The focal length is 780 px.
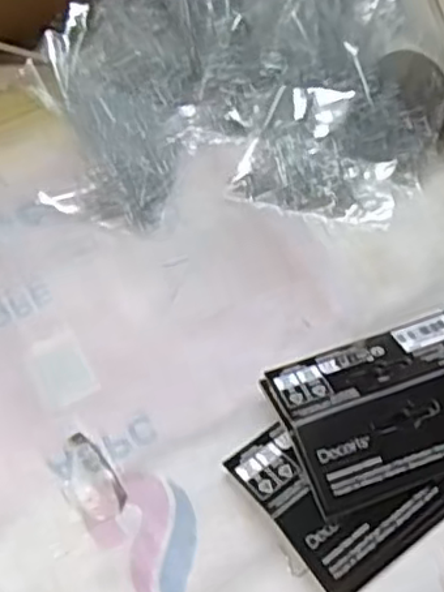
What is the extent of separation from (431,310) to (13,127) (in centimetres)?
28.4

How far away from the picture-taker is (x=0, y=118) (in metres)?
0.510

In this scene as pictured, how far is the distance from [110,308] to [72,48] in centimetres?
17.9

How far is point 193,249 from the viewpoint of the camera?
1.437 ft

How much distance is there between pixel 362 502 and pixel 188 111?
274 mm

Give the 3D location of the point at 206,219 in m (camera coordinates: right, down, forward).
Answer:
(-0.008, -0.044, 0.449)

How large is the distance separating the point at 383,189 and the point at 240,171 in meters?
0.083

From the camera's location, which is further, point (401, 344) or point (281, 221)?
point (281, 221)

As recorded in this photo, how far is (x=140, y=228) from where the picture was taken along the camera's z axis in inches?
17.67

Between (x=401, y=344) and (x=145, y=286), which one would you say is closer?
(x=401, y=344)

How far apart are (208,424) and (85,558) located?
8.3 centimetres

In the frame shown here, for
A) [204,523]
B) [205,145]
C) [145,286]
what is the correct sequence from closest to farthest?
[204,523] < [145,286] < [205,145]

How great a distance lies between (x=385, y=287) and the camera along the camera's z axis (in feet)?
1.369

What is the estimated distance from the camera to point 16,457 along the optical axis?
0.382 metres

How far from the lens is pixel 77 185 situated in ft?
1.516

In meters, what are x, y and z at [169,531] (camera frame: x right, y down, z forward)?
(-0.024, 0.108, 0.360)

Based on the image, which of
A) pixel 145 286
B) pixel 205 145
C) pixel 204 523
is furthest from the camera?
pixel 205 145

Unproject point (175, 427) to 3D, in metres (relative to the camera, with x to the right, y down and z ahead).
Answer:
(-0.023, 0.065, 0.387)

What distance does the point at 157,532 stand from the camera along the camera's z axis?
1.179 feet

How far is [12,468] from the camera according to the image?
0.379m

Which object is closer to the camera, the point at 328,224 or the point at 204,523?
the point at 204,523

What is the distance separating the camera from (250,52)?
1.585ft

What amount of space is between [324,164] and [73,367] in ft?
0.600
